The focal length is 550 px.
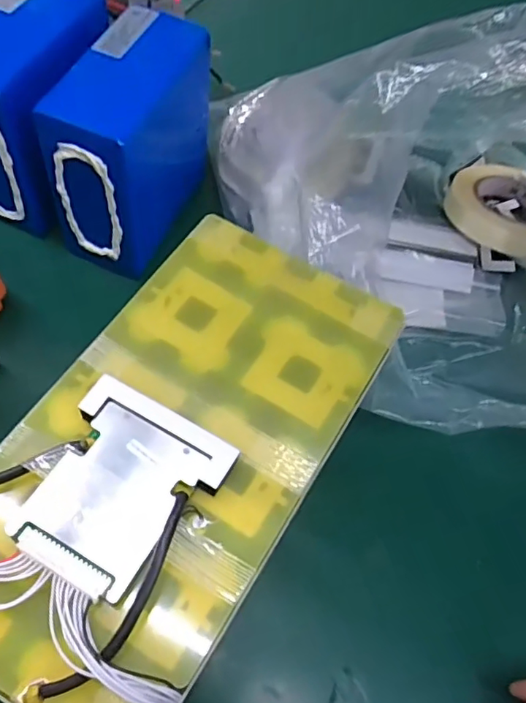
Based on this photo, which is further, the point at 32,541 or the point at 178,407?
the point at 178,407

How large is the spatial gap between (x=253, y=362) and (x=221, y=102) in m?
0.398

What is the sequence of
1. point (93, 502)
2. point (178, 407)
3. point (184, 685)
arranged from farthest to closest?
point (178, 407) > point (93, 502) > point (184, 685)

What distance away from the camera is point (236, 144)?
0.541m

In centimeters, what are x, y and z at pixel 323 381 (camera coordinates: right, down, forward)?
(3.2, 1.9, 30.5)

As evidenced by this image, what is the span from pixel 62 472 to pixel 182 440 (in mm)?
59

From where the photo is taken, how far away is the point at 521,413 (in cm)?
42.8

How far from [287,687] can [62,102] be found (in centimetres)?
43.1

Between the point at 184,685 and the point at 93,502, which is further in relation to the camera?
the point at 93,502

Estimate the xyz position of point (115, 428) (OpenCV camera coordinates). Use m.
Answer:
(-0.073, 0.039, 0.261)

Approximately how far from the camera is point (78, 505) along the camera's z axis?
23.8 cm

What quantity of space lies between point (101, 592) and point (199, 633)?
0.156 feet

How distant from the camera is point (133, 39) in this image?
17.41 inches

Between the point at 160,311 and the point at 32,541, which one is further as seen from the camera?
the point at 160,311

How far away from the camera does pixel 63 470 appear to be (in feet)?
0.805

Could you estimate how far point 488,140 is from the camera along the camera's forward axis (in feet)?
1.933

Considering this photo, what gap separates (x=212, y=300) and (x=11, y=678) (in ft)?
0.716

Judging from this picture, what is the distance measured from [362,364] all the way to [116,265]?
27.2cm

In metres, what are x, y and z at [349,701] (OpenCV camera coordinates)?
(0.058, 0.236, 0.339)

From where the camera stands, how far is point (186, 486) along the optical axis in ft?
0.827

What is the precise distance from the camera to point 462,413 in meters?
0.446

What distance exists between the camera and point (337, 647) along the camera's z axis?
1.176 ft

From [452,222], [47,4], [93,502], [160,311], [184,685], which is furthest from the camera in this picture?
[452,222]
